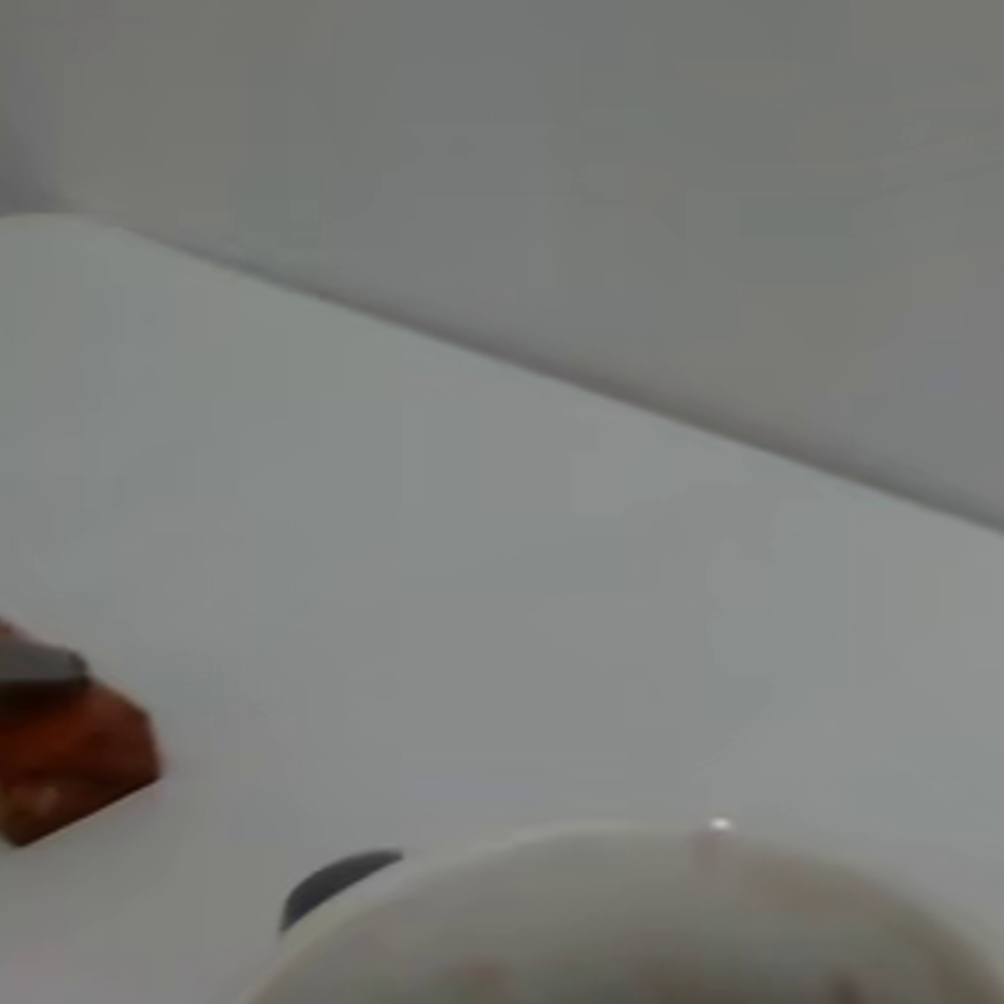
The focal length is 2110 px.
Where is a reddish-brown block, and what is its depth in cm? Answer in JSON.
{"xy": [33, 760], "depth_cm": 45.8}
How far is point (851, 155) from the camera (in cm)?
55.5
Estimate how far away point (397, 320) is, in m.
0.722
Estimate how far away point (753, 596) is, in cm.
54.0
